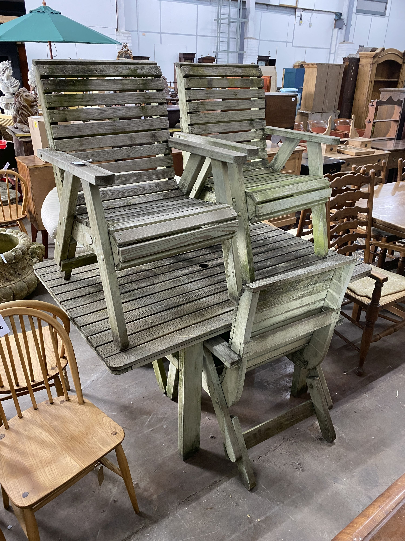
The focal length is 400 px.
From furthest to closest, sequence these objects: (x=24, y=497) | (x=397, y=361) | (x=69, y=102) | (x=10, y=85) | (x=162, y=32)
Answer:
(x=162, y=32)
(x=10, y=85)
(x=397, y=361)
(x=69, y=102)
(x=24, y=497)

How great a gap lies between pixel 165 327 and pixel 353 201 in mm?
1653

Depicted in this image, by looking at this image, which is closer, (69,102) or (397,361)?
(69,102)

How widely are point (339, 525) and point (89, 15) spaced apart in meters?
9.99

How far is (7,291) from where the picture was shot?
288 cm

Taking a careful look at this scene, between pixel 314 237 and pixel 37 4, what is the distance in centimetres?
869

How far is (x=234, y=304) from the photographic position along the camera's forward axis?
5.72 ft

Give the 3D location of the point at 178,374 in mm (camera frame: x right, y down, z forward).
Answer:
(-111, 486, 1847)

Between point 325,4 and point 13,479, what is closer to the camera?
point 13,479

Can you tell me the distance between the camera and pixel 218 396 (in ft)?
5.29

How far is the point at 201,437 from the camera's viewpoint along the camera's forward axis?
6.32 feet

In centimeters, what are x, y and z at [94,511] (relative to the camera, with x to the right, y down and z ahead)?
(-43, 96, 157)

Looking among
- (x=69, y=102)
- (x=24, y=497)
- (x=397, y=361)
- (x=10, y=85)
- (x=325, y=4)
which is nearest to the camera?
(x=24, y=497)

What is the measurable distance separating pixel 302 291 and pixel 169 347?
518mm

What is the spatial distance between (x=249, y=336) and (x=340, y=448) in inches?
37.4

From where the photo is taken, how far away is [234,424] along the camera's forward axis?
5.29ft

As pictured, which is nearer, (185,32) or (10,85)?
(10,85)

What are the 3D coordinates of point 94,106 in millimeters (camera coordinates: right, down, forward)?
(-670, -1017, 2455)

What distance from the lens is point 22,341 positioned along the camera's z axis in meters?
1.85

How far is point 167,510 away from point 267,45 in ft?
40.8

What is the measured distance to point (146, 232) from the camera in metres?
1.45

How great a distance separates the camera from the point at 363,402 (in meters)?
2.14

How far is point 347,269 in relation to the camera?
1.41m
